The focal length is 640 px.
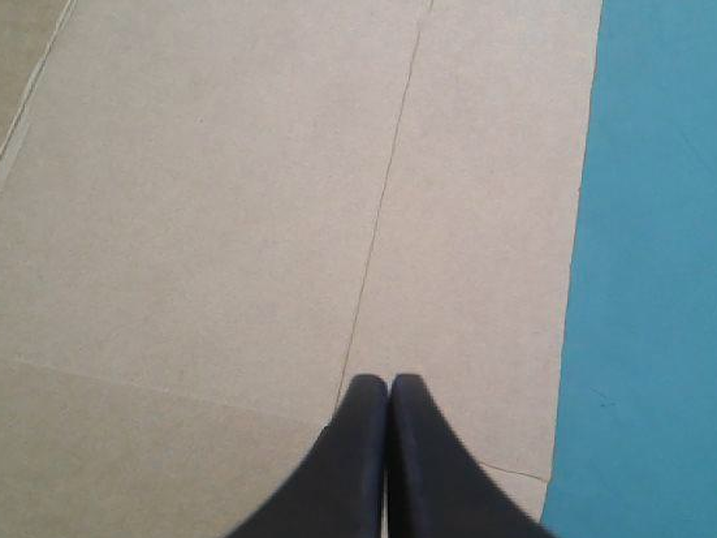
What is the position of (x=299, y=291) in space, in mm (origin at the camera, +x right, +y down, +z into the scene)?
(-28, 11, 309)

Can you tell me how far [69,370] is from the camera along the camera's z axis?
295 millimetres

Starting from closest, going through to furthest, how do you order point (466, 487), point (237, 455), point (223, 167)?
point (466, 487) < point (237, 455) < point (223, 167)

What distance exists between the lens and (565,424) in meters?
0.293

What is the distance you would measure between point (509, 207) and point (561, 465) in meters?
0.125

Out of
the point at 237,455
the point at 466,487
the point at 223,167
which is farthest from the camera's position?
the point at 223,167

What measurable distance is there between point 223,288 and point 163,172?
69 millimetres

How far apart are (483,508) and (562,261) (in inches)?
10.15

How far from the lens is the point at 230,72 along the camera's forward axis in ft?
1.132

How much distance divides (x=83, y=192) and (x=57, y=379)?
0.091m

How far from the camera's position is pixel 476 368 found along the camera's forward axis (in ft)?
0.983

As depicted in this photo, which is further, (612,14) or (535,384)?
(612,14)

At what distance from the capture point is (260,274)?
1.020 feet

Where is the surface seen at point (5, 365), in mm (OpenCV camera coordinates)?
(-156, 43, 295)

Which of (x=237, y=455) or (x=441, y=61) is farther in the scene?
(x=441, y=61)

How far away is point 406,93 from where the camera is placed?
13.57 inches

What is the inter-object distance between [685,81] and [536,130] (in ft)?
0.302

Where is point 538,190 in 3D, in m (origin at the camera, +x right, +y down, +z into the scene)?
(0.093, -0.040, 0.329)

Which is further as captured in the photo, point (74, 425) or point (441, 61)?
point (441, 61)

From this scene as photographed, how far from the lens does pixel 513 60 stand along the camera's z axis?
0.352 m

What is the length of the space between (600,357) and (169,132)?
24.1 cm

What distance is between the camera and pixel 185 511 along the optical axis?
278 millimetres

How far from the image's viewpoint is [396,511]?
0.316 ft
